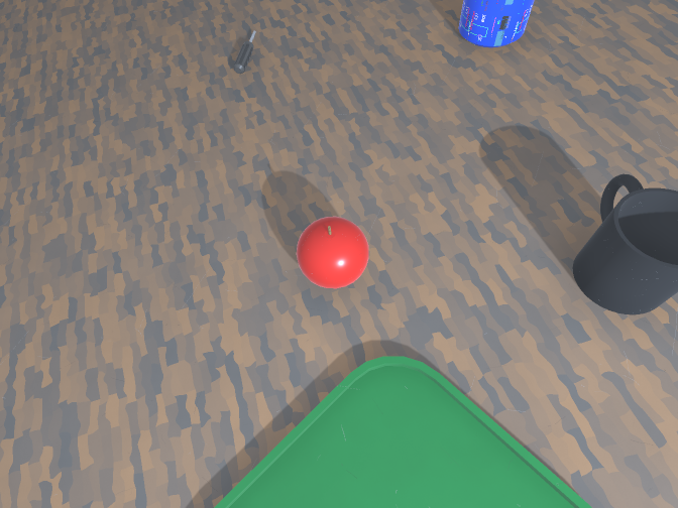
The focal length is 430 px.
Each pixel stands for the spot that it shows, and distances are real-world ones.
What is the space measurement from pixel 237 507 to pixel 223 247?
24.3 cm

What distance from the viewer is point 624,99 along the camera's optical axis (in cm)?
52.9

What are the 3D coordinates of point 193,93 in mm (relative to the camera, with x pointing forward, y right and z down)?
(593, -207, -227)

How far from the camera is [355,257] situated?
1.239 ft

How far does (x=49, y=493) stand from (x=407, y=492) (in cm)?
28.7

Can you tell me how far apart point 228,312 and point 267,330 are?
0.044 metres

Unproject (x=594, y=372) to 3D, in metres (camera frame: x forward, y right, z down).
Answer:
(0.367, 0.206, 0.096)

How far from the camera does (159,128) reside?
22.00 inches

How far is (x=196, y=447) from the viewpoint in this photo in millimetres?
349

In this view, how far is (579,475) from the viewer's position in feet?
1.080

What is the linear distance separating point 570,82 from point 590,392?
0.382 meters

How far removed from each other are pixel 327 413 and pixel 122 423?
0.179 m

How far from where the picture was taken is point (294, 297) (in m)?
0.416

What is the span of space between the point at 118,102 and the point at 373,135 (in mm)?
372

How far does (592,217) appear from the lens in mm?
446

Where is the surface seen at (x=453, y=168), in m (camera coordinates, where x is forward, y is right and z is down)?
(0.490, 0.125, -0.095)

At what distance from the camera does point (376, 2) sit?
0.677 m

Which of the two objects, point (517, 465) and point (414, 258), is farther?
point (414, 258)

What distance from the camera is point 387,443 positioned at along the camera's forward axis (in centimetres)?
34.2

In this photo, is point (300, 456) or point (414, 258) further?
point (414, 258)
